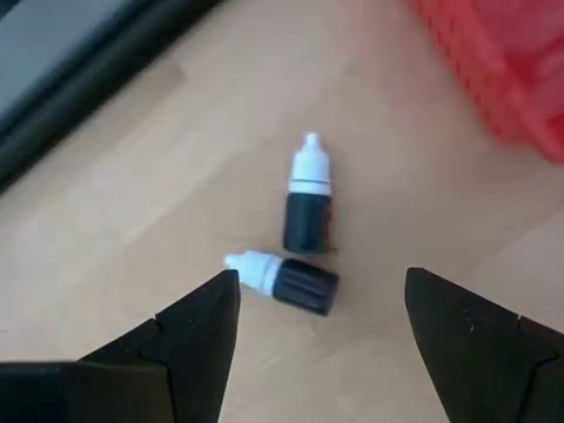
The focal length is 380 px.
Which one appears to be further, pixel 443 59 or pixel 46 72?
pixel 46 72

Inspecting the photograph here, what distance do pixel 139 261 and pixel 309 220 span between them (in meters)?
0.088

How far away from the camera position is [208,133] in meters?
0.173

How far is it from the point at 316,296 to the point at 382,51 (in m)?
0.103

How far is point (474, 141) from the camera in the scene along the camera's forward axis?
0.148m

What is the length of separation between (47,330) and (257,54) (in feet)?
0.559

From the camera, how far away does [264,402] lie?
16.5 centimetres

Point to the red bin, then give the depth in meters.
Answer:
[541,64], 0.141 meters

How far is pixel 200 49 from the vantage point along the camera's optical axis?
175 millimetres

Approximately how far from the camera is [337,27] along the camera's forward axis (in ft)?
0.526

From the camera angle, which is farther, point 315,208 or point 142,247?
point 142,247

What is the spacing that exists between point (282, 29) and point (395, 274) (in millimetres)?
115

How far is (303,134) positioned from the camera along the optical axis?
6.42 inches

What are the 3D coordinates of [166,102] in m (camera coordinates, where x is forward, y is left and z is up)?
(0.179, 0.054, 0.051)

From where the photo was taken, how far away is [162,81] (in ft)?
0.588

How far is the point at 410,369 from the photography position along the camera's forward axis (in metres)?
0.152

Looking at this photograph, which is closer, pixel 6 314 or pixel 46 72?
pixel 46 72

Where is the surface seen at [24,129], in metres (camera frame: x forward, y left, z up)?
(0.182, 0.123, 0.039)
